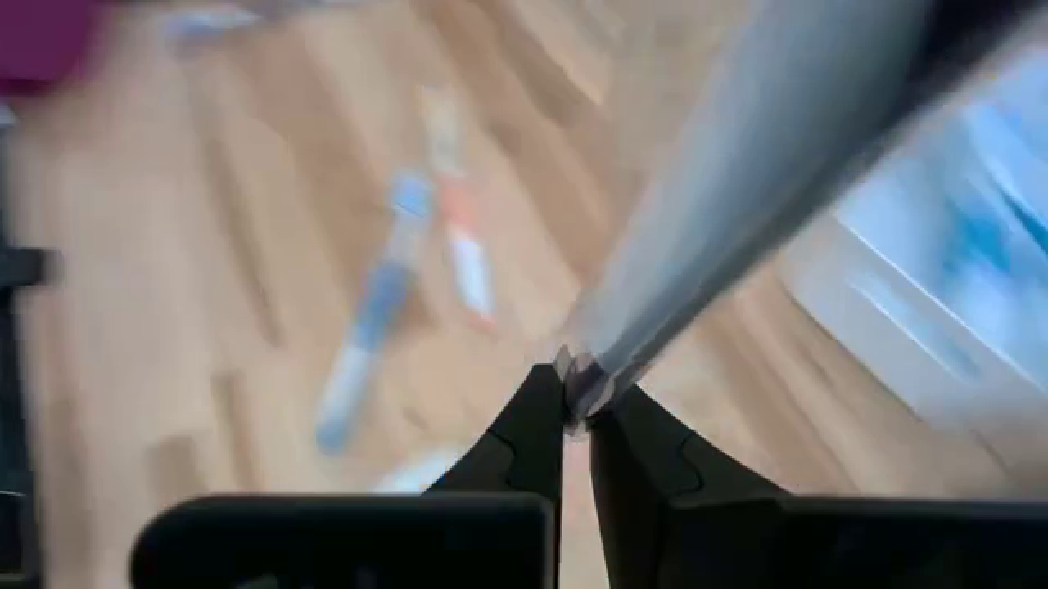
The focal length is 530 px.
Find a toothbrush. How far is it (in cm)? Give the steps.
Position in the image: (413, 190)
Opposite edges: (327, 452), (421, 176)
Apparent span = sqrt((421 - 327)**2 + (452 - 176)**2) = 292 px
True span ~ 19.2 cm
Distance from the camera = focal length * true span / apparent span = 530 * 19.2 / 292 = 34.8 cm
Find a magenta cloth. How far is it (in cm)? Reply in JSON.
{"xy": [59, 30], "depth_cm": 39.8}
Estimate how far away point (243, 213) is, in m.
0.36
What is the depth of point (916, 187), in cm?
35.8
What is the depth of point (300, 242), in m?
0.35
